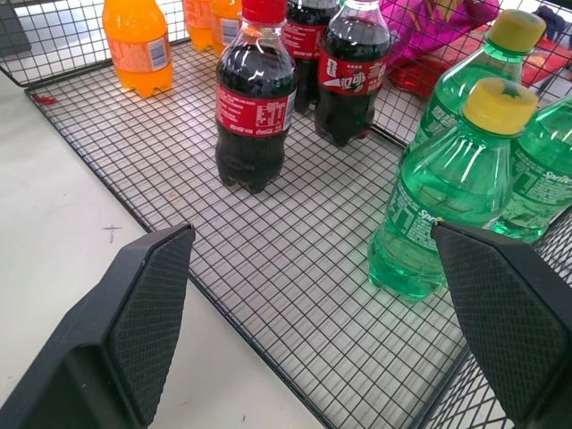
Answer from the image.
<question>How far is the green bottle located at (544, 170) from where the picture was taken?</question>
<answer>approximately 23.1 centimetres</answer>
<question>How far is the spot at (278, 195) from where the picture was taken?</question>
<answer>approximately 32.2 centimetres</answer>
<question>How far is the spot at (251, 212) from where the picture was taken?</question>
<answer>approximately 30.7 centimetres</answer>
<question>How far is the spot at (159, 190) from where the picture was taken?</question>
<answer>approximately 31.4 centimetres</answer>
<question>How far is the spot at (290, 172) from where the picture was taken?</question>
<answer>approximately 34.2 centimetres</answer>
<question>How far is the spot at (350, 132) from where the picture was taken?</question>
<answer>approximately 36.1 centimetres</answer>
